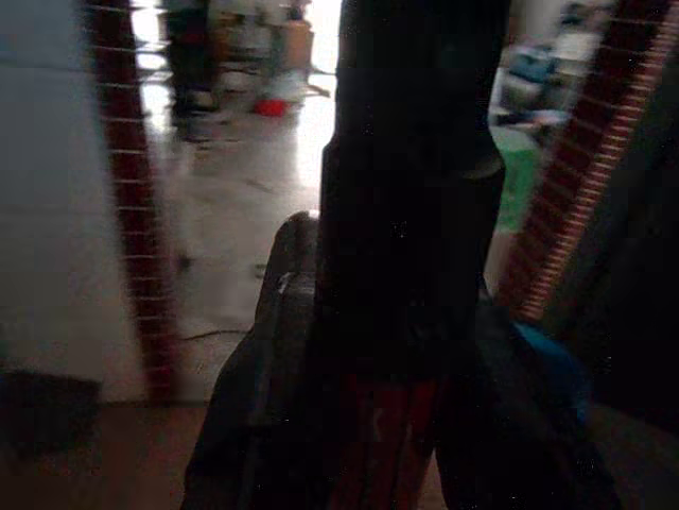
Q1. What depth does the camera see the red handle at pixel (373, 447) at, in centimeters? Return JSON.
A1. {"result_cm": 6.9}

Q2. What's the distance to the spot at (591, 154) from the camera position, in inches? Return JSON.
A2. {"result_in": 32.5}

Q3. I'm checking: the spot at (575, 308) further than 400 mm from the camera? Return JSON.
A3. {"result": true}

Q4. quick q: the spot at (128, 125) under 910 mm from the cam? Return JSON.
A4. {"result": true}

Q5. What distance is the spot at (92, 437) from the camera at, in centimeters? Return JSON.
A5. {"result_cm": 84.4}

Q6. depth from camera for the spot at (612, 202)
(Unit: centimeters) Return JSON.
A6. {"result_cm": 84.8}

